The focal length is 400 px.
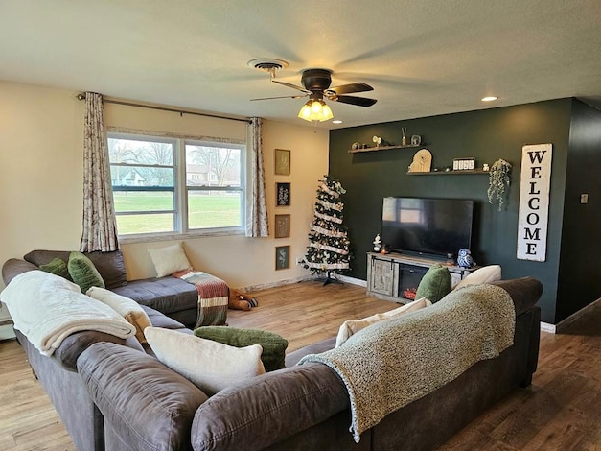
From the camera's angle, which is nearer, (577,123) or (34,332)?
(34,332)

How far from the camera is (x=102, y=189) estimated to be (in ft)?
14.3

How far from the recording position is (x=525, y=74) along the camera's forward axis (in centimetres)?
337

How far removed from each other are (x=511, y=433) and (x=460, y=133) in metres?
3.64

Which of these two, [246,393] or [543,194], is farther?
[543,194]

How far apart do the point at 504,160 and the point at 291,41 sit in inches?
125

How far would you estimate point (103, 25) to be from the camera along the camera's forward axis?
2452 millimetres

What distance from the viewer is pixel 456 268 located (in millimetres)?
4784

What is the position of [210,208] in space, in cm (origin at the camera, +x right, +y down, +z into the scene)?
(-124, -23, 548)

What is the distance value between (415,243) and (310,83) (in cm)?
296

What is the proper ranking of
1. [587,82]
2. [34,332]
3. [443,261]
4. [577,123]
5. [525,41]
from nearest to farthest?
[34,332]
[525,41]
[587,82]
[577,123]
[443,261]

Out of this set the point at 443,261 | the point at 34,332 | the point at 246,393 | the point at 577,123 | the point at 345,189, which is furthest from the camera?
the point at 345,189

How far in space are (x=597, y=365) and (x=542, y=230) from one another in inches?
57.4

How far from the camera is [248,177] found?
5717 mm

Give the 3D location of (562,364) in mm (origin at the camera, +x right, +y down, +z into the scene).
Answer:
(2324, 1230, 3531)

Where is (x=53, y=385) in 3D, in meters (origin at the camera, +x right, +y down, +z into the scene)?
(-1.48, 0.96, 2.39)

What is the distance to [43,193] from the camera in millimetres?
4117

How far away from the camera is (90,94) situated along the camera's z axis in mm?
4226

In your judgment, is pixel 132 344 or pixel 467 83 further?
pixel 467 83

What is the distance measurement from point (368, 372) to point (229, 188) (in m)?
4.36

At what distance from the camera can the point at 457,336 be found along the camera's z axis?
214 centimetres

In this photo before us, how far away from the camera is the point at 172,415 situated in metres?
1.22

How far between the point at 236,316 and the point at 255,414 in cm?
358
